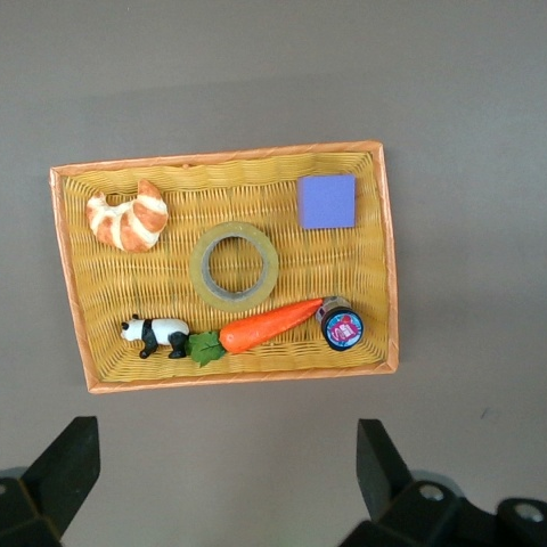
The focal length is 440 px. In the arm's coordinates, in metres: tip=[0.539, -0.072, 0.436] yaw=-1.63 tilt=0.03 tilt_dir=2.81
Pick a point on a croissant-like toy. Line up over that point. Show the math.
Croissant-like toy: at (131, 227)
Spot straight below the gripper: (250, 289)
Gap right in the image ≈ -0.142 m
Gap up in the image ≈ 0.082 m
Image right, in the arm's axes = (cos(yaw), sin(yaw)) = (cos(-1.63), sin(-1.63)) = (-0.059, -0.998)
Image up, in the arm's axes = (-sin(yaw), cos(yaw)) = (0.998, -0.059)
Move = gap right × image right + gap up × image up = -0.142 × (-0.059, -0.998) + 0.082 × (0.998, -0.059) = (0.090, 0.137) m
New position = tip + move = (0.539, -0.072) + (0.090, 0.137) = (0.629, 0.065) m
Distance to move = √(0.090² + 0.137²) = 0.164 m
Lined up already (within 0.02 m)? 0.164 ≥ 0.02, so no
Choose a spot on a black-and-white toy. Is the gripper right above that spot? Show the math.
Black-and-white toy: at (156, 333)
Spot straight below the gripper: (250, 289)
Gap right in the image ≈ -0.123 m
Gap up in the image ≈ -0.056 m
Image right, in the arm's axes = (cos(yaw), sin(yaw)) = (cos(-1.63), sin(-1.63)) = (-0.059, -0.998)
Image up, in the arm's axes = (-sin(yaw), cos(yaw)) = (0.998, -0.059)
Move = gap right × image right + gap up × image up = -0.123 × (-0.059, -0.998) + (-0.056) × (0.998, -0.059) = (-0.049, 0.126) m
New position = tip + move = (0.539, -0.072) + (-0.049, 0.126) = (0.490, 0.054) m
Distance to move = √((-0.049)² + 0.126²) = 0.135 m
Lined up (within 0.02 m)? 0.135 ≥ 0.02, so no
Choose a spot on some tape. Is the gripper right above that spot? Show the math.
Tape: at (225, 301)
Spot straight below the gripper: (250, 289)
Gap right in the image ≈ -0.031 m
Gap up in the image ≈ -0.012 m
Image right, in the arm's axes = (cos(yaw), sin(yaw)) = (cos(-1.63), sin(-1.63)) = (-0.059, -0.998)
Image up, in the arm's axes = (-sin(yaw), cos(yaw)) = (0.998, -0.059)
Move = gap right × image right + gap up × image up = -0.031 × (-0.059, -0.998) + (-0.012) × (0.998, -0.059) = (-0.010, 0.032) m
New position = tip + move = (0.539, -0.072) + (-0.010, 0.032) = (0.529, -0.040) m
Distance to move = √((-0.010)² + 0.032²) = 0.034 m
Lined up (within 0.02 m)? 0.034 ≥ 0.02, so no
